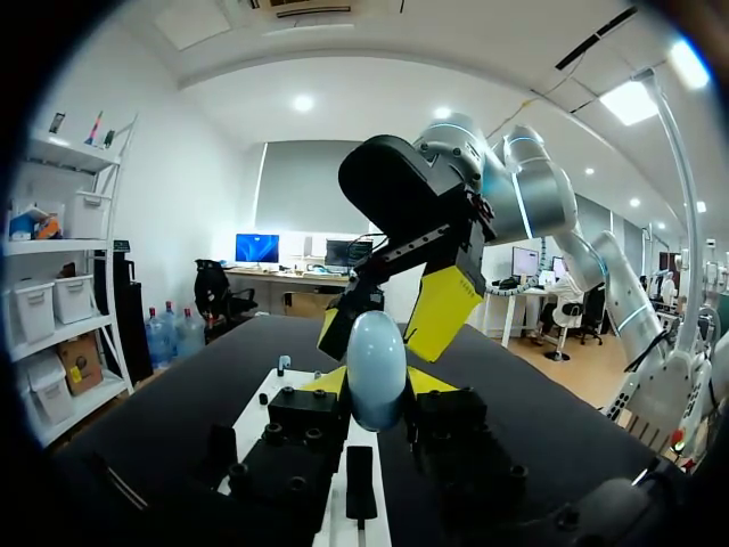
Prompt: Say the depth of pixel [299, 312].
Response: 1.46 m

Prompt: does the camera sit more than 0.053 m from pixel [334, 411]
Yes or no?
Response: yes

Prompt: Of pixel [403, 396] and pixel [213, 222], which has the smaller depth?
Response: pixel [403, 396]

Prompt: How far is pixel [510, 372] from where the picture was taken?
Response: 0.38 m

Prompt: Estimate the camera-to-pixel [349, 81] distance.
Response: 1.55 m

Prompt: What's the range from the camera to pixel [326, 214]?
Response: 2.77 m

